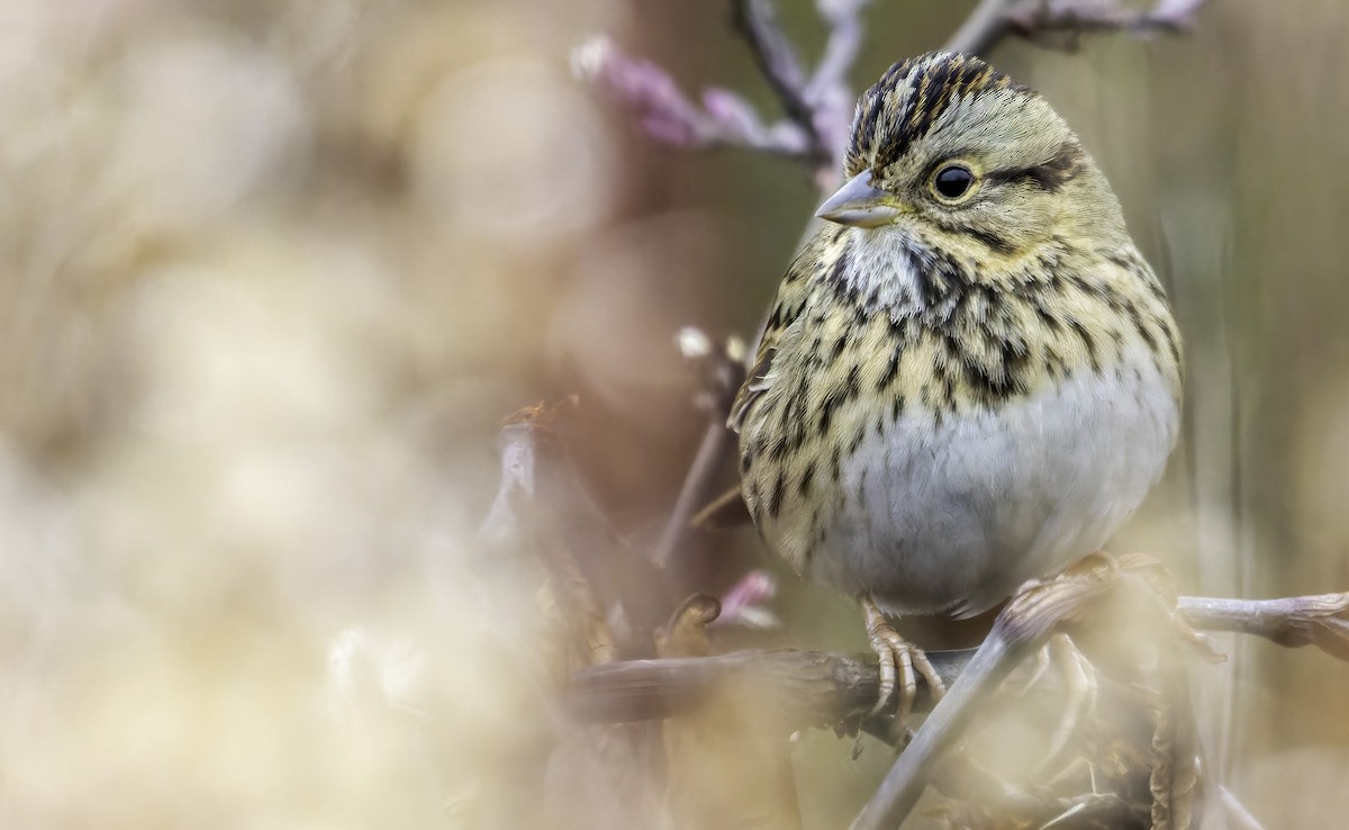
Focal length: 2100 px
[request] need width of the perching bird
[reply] 5.6 centimetres
